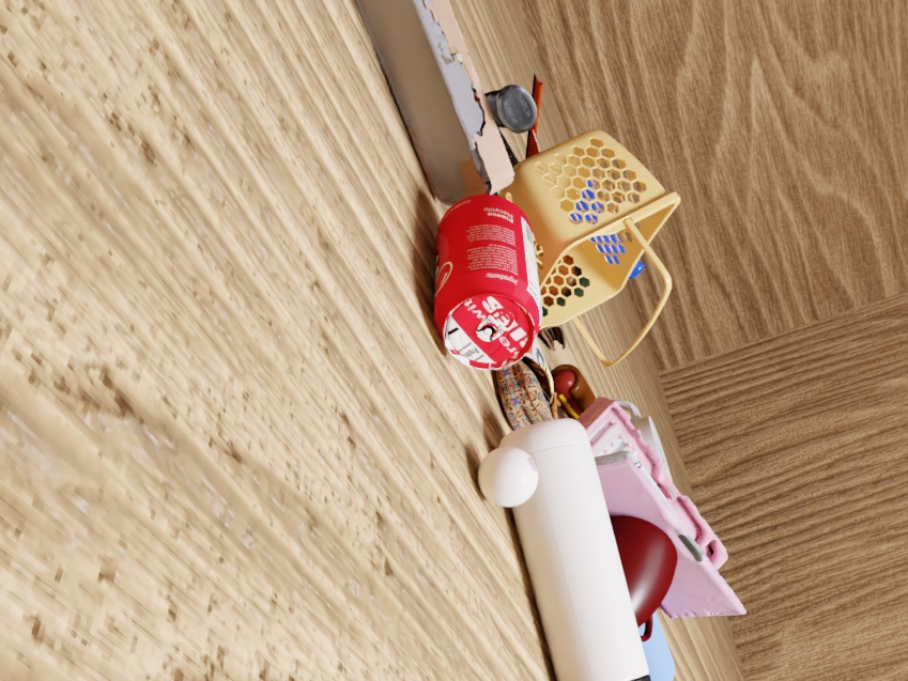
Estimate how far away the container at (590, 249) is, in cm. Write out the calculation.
Edges: (602, 130), (603, 364)
Physical span ≈ 20.8 cm
Span in the image = √((603 - 602)² + (364 - 130)²) = 234 px
Focal length ≈ 980 px
Depth = focal length · physical span / span in the image = 980 · 20.8 / 234 = 87.1 cm
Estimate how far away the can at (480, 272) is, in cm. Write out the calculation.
Edges: (487, 194), (486, 369)
Physical span ≈ 12.7 cm
Span in the image = √((487 - 486)² + (369 - 194)²) = 175 px
Depth = focal length · physical span / span in the image = 980 · 12.7 / 175 = 71.1 cm
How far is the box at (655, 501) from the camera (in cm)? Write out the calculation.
Edges: (597, 398), (713, 616)
Physical span ≈ 22.9 cm
Span in the image = √((713 - 597)² + (616 - 398)²) = 247 px
Depth = focal length · physical span / span in the image = 980 · 22.9 / 247 = 90.9 cm
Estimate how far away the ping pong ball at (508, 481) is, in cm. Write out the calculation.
Edges: (508, 446), (508, 508)
Physical span ≈ 4.1 cm
Span in the image = 508 - 446 = 62 px
Depth = focal length · physical span / span in the image = 980 · 4.1 / 62 = 64.8 cm
